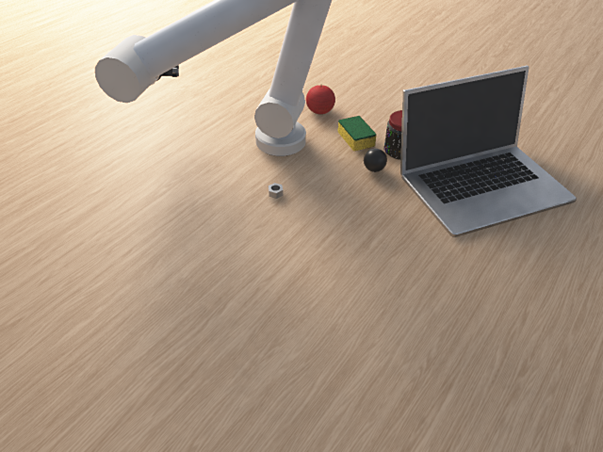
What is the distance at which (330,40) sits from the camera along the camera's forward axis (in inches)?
73.08

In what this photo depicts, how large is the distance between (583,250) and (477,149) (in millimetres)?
353

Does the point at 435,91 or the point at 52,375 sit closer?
the point at 52,375

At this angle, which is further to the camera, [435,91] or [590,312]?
[435,91]

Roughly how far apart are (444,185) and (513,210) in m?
0.162

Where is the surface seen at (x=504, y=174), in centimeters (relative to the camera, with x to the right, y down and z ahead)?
(48.4, -12.2, 130.4)

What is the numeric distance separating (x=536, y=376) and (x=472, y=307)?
0.537ft

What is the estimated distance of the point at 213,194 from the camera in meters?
1.258

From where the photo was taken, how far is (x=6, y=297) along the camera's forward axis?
3.384 ft

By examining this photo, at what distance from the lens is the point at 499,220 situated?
118.6 centimetres

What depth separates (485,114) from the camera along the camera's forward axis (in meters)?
1.307

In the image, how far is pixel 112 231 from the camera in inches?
45.88

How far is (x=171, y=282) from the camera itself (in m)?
1.062

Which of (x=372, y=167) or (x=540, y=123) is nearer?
(x=372, y=167)

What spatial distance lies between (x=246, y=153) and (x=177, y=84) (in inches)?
16.33

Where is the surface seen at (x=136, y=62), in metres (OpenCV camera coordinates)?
(-0.324, -0.320, 1.071)

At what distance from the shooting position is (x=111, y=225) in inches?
46.38
